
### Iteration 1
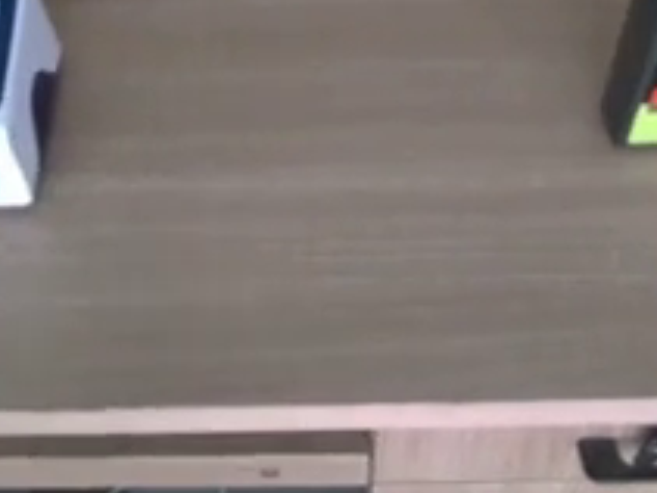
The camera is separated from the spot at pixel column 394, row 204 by 52 centimeters.

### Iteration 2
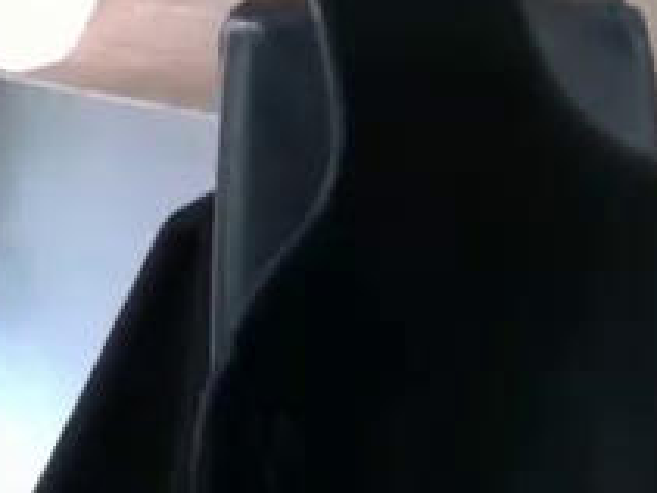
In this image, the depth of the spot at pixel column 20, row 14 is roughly 68 centimeters.
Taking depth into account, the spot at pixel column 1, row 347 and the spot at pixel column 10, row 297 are 12 centimeters apart.
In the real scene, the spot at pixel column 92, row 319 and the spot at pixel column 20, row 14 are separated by 136 centimeters, point to point.
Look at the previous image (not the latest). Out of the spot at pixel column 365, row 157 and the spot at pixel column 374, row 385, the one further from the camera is the spot at pixel column 365, row 157.

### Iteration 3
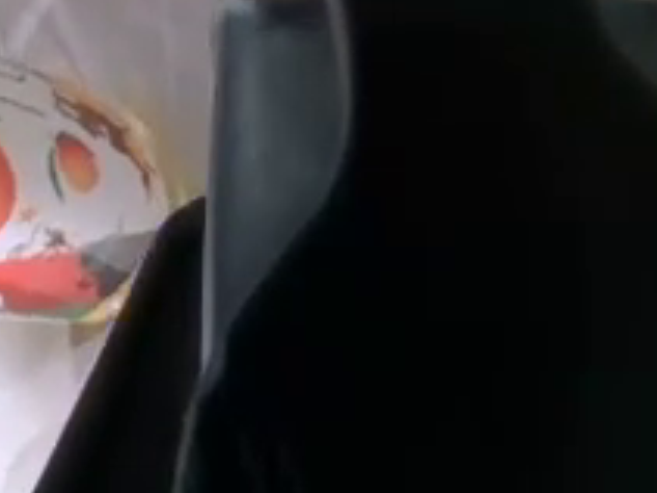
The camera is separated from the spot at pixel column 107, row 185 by 26 centimeters.
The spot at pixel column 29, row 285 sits 25 centimeters from the camera.
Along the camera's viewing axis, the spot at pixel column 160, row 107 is 31 centimeters out.

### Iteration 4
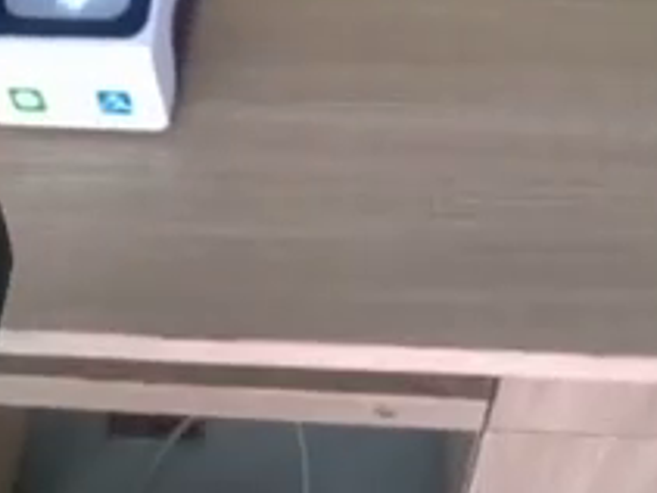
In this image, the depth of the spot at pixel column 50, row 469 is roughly 117 centimeters.

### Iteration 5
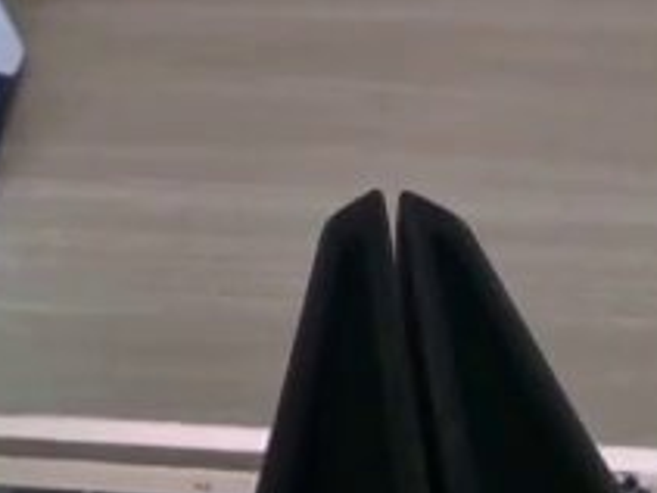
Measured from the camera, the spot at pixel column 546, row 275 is 49 centimeters away.
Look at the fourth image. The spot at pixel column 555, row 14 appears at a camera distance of 55 centimeters.
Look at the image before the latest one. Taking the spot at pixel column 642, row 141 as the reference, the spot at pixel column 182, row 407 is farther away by 8 centimeters.
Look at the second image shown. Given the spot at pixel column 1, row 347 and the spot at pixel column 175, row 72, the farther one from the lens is the spot at pixel column 1, row 347.
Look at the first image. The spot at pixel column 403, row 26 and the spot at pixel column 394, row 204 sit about 12 centimeters from each other.
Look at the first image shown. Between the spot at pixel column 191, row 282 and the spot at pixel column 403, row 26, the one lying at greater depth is the spot at pixel column 403, row 26.
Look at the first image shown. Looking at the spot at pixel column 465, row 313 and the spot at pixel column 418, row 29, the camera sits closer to the spot at pixel column 465, row 313.
